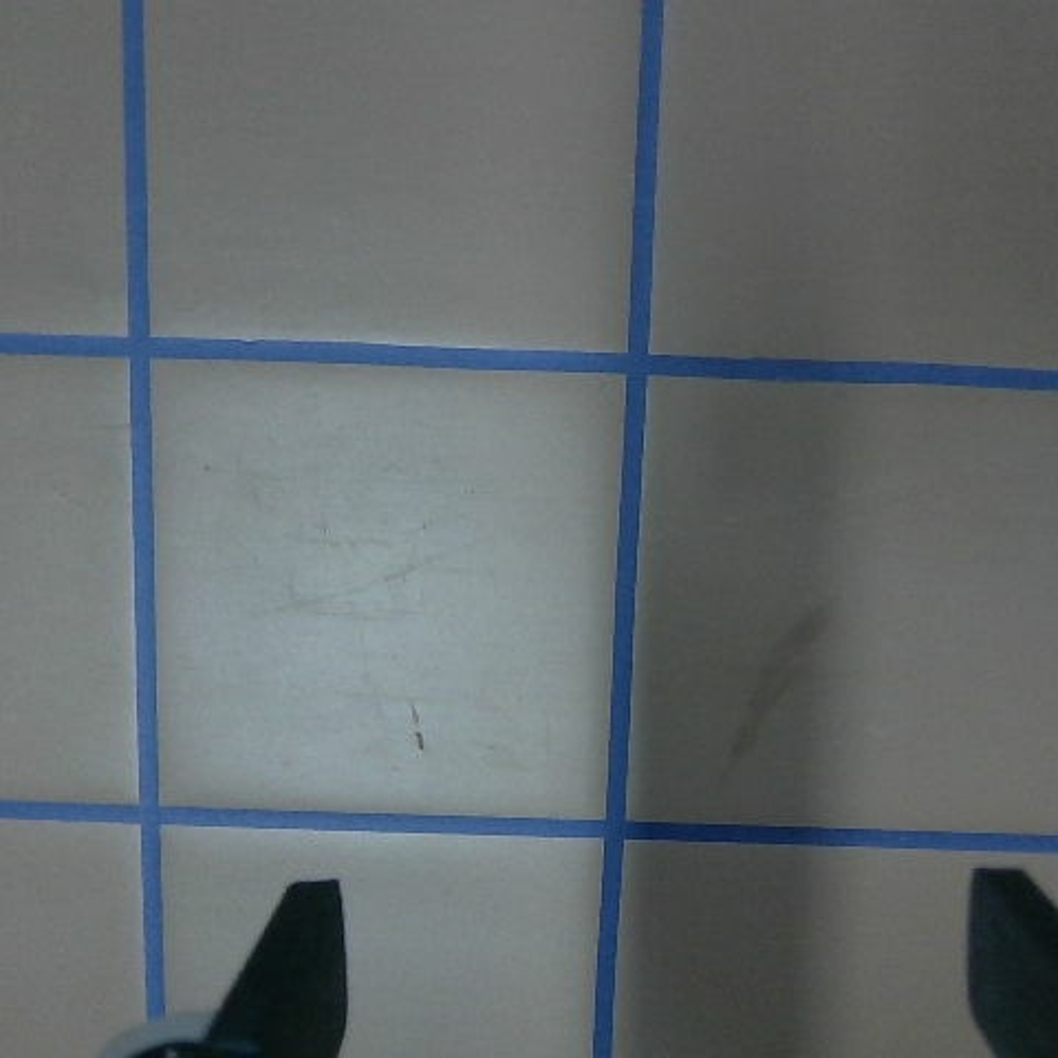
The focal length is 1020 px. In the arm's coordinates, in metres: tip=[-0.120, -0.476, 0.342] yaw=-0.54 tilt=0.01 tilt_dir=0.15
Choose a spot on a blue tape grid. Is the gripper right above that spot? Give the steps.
Blue tape grid: pixel (631, 554)
Going straight down, the gripper lands at: (593, 573)
Error right in the image ≈ 0.019 m
Error up in the image ≈ 0.009 m
Image right, in the arm's axes = (cos(yaw), sin(yaw)) = (cos(-0.54), sin(-0.54)) = (0.858, -0.514)
Image up, in the arm's axes = (-sin(yaw), cos(yaw)) = (0.514, 0.858)
Move = error right × image right + error up × image up = 0.019 × (0.858, -0.514) + 0.009 × (0.514, 0.858) = (0.021, -0.002) m
New position = tip + move = (-0.120, -0.476) + (0.021, -0.002) = (-0.099, -0.478) m
Distance to move = √(0.021² + (-0.002)²) = 0.021 m
Lined up (within 0.02 m)? 0.021 ≥ 0.02, so no
